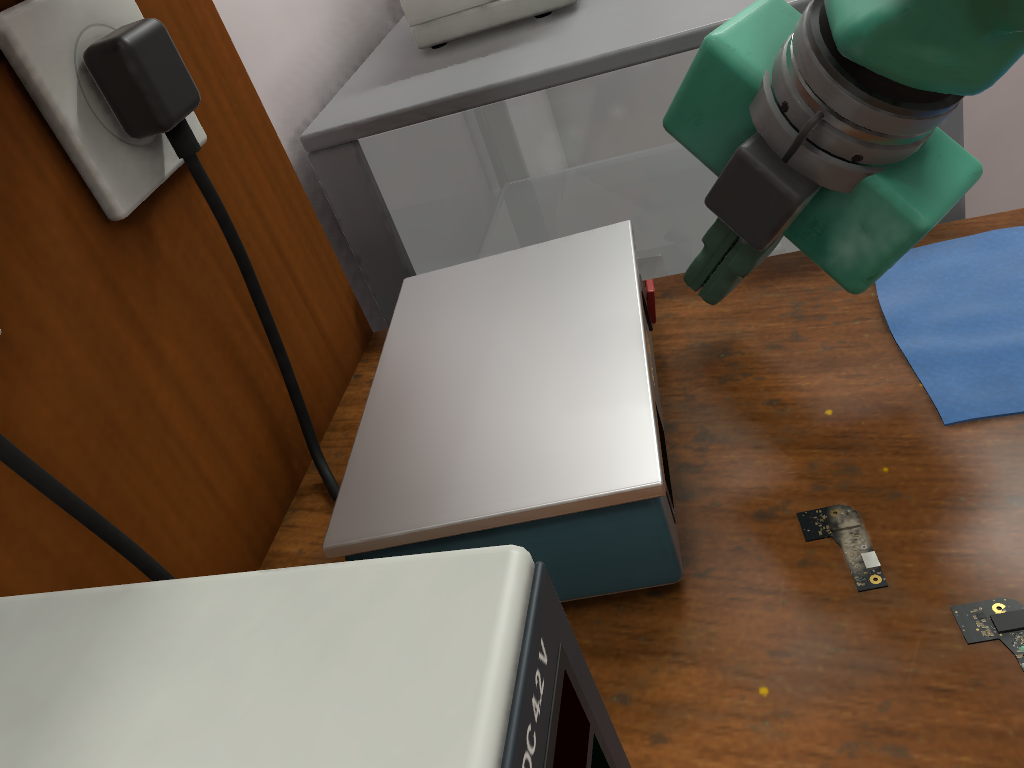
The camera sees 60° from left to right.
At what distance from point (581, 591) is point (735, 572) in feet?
0.194

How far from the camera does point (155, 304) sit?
1.259 ft

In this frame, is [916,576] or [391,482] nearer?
[916,576]

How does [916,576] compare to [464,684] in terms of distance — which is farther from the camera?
[916,576]

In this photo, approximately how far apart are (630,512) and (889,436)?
13.0cm

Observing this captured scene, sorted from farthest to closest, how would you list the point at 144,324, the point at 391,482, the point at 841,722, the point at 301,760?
the point at 144,324 → the point at 391,482 → the point at 841,722 → the point at 301,760

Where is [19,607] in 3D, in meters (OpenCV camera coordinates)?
(-0.113, 0.051, 0.202)

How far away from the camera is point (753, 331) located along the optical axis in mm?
453

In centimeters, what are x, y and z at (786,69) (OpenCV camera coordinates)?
(10.0, -11.4, 32.0)

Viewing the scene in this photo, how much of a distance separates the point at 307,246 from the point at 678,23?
25.0 centimetres

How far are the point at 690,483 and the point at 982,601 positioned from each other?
122 mm

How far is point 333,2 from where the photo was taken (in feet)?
2.202

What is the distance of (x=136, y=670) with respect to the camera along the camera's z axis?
17.4 centimetres

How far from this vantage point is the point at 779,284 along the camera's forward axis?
48.0 centimetres

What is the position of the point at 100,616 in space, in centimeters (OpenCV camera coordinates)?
(-8.9, 5.0, 19.0)

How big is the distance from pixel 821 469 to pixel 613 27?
316 millimetres

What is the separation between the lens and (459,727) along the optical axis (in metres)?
0.140

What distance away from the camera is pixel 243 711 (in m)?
0.157

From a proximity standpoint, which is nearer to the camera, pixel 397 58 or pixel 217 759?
pixel 217 759

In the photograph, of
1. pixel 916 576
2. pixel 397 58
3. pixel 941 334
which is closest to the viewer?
pixel 916 576

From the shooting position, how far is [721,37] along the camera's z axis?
33.4 cm

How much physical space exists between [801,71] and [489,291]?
19.0 cm

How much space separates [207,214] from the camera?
42.9cm
